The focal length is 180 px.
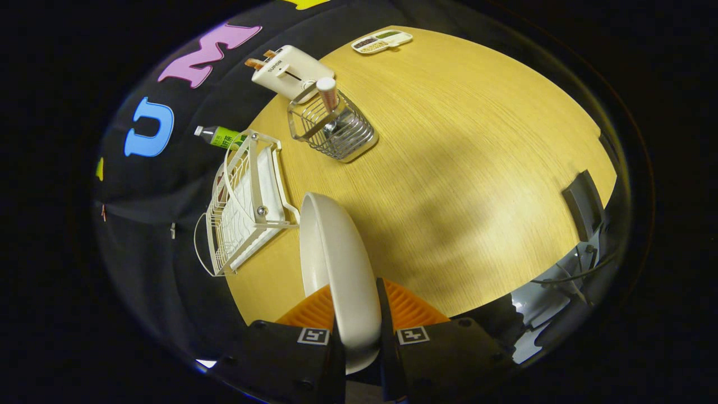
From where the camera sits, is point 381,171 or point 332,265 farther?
point 381,171

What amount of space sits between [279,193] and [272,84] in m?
0.267

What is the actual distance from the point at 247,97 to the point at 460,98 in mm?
711

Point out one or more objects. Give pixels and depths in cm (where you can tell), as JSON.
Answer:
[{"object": "small tray", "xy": [381, 41]}, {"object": "table", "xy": [449, 168], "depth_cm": 18.2}, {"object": "basket", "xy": [332, 129], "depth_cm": 18.5}, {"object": "spoon", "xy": [327, 95]}, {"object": "dish rack", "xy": [247, 208]}, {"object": "cream boxy appliance", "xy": [289, 70]}]

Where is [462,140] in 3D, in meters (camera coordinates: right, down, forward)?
(0.114, -0.091, 0.176)

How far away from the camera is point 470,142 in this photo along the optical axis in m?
0.171

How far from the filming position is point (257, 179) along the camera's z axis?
0.262m

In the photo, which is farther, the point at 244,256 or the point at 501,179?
the point at 244,256

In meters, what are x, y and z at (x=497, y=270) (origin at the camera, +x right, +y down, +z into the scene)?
(0.134, 0.070, 0.139)

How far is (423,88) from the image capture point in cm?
20.8

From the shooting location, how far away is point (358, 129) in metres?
0.193

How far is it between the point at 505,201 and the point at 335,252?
0.170 m

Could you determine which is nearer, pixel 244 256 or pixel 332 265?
pixel 332 265

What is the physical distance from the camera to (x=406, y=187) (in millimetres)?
205

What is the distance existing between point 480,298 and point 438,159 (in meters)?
0.182

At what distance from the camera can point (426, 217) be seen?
0.189 m

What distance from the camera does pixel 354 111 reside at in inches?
7.07

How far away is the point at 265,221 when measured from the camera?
0.756 ft
